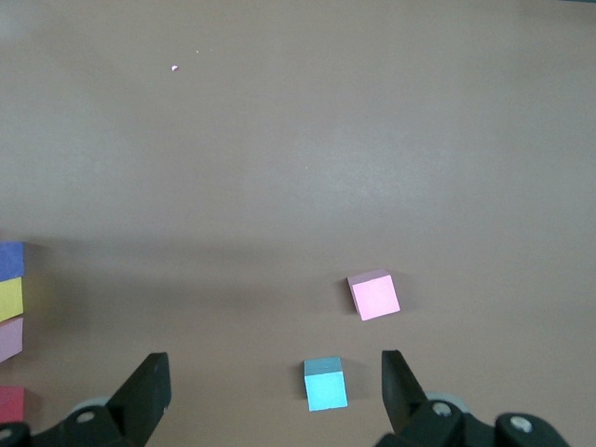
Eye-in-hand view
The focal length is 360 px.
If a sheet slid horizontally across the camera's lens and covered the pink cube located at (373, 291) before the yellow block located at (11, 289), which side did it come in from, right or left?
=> right
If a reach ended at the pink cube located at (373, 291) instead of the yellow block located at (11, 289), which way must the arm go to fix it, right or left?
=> left
